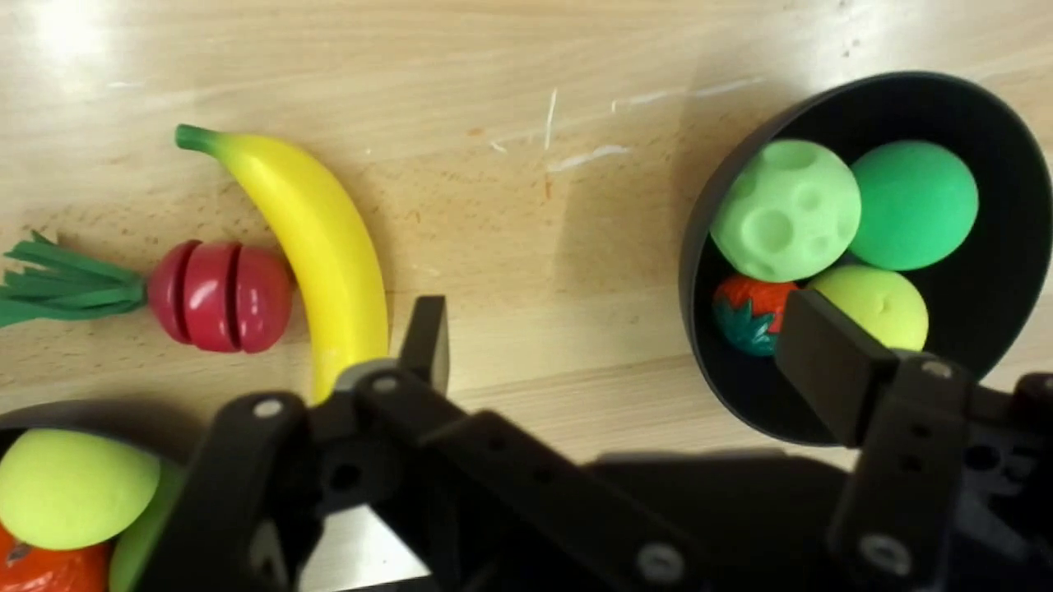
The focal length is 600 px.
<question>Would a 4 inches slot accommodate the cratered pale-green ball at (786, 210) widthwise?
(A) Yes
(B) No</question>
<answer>(A)</answer>
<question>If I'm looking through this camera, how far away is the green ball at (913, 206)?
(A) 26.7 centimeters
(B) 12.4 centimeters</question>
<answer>(A)</answer>
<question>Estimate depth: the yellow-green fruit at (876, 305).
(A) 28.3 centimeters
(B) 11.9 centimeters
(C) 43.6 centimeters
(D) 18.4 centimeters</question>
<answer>(A)</answer>
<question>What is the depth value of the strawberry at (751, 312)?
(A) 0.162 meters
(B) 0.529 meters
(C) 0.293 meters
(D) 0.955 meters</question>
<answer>(C)</answer>
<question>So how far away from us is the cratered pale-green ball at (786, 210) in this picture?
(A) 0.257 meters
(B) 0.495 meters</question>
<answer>(A)</answer>
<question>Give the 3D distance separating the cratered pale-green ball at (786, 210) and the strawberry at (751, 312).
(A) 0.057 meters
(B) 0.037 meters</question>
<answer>(A)</answer>
